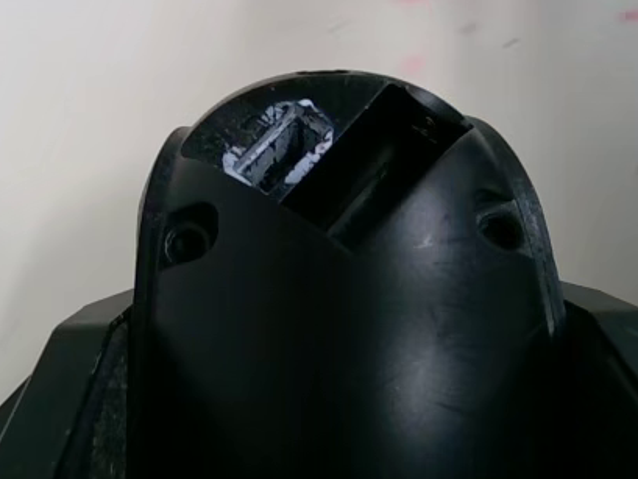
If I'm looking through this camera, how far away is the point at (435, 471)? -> About 7.0cm.
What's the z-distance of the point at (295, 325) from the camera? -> About 7.5cm.
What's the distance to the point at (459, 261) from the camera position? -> About 8.0cm.
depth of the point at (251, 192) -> About 8.2cm.
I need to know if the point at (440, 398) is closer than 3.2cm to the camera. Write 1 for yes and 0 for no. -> 0
